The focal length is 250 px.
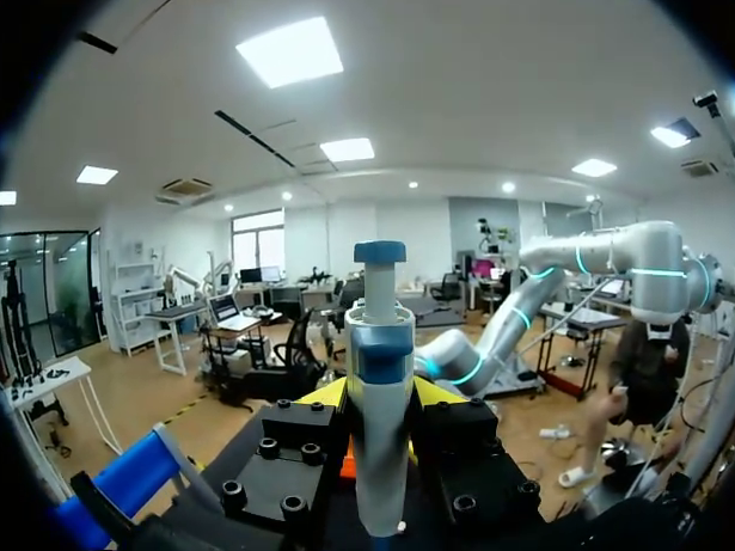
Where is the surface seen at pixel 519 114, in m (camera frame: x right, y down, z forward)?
(1.453, -1.606, 1.780)

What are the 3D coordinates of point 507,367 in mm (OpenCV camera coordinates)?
(1388, 911, 2136)

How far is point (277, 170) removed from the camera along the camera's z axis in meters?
3.395

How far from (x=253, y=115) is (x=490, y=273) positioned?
4939mm

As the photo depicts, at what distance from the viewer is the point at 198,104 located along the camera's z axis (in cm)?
139.8

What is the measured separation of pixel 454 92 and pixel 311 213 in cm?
423.7

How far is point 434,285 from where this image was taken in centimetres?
484.9

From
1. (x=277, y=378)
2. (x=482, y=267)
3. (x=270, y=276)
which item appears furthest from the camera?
(x=270, y=276)

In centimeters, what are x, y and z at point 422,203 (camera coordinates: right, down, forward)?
(115.8, -153.4, 517.8)

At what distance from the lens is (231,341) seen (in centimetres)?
272.3

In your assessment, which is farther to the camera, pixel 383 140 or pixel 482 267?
pixel 482 267

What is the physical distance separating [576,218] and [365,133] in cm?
555.7

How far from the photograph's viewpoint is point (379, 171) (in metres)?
3.594

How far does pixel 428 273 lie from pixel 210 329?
4.327 meters

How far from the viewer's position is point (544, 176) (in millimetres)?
3240

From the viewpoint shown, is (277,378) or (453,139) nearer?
(277,378)

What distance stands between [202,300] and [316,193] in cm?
296.4

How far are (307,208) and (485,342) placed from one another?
211.59 inches

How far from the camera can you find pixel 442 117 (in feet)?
6.953

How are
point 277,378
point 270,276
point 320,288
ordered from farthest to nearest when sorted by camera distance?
1. point 270,276
2. point 320,288
3. point 277,378

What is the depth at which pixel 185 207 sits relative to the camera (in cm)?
386.4

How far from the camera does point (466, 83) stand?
149.3 centimetres

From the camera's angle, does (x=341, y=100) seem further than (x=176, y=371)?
No
